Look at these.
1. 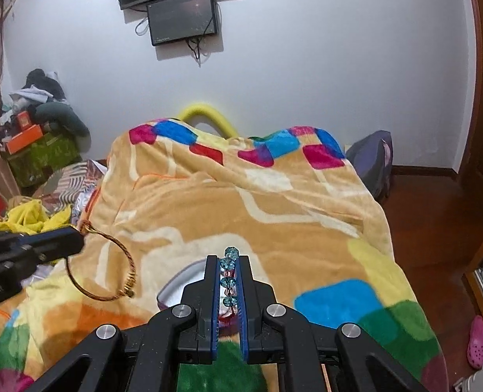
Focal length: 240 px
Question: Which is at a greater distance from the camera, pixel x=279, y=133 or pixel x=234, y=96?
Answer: pixel x=234, y=96

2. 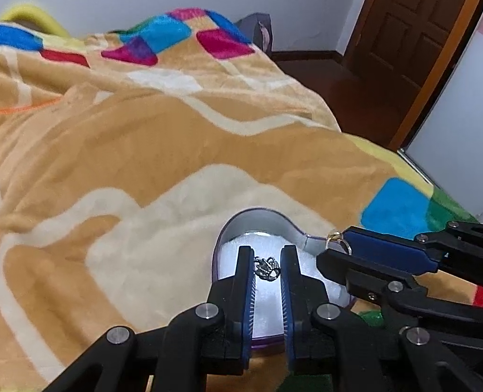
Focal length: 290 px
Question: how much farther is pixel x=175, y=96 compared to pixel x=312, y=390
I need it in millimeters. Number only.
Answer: 147

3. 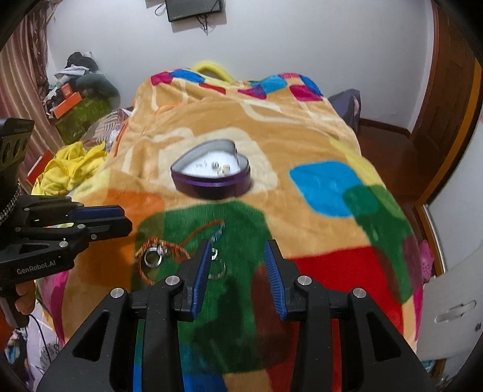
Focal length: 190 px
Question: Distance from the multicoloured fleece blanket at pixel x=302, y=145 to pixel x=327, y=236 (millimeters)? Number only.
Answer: 166

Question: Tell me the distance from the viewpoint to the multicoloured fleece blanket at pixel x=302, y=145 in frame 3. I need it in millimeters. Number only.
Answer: 276

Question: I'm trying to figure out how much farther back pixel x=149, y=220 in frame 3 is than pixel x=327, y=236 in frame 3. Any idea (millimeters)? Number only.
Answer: 45

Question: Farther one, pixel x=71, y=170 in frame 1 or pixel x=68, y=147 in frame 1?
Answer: pixel x=68, y=147 in frame 1

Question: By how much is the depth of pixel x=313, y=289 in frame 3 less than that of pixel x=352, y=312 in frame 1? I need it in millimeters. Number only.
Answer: 161

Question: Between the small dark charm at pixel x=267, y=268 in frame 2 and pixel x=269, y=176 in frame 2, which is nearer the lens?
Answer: small dark charm at pixel x=267, y=268 in frame 2

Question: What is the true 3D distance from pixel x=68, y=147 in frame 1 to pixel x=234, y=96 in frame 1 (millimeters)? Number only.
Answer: 1292

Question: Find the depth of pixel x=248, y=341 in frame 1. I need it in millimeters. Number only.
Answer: 65

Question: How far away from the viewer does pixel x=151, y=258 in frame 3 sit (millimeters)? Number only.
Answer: 175

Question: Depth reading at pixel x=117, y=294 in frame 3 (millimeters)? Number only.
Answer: 61

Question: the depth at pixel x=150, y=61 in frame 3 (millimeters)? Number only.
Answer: 1100

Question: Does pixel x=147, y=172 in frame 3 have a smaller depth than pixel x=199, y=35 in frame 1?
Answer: Yes.

